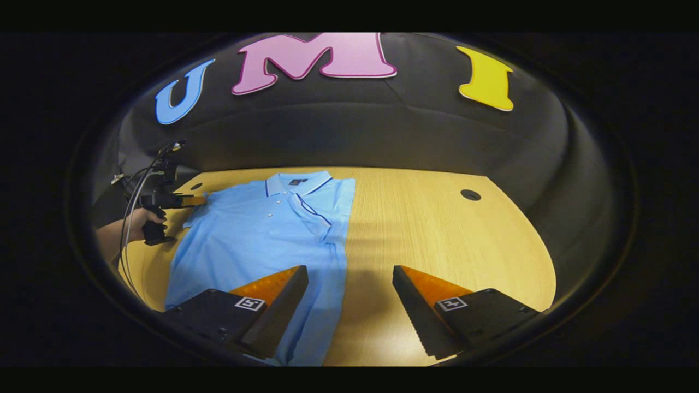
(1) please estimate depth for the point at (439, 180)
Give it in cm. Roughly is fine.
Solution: The point at (439, 180) sits about 41 cm away.
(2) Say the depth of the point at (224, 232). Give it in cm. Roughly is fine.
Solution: The point at (224, 232) sits about 26 cm away.
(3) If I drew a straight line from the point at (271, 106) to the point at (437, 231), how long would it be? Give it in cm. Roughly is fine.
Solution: 50 cm or so.
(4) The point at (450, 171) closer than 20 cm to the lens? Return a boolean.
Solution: false
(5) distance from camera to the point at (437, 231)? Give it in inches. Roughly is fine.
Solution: About 10 in from the camera.
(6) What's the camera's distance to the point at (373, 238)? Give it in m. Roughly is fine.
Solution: Roughly 0.26 m.
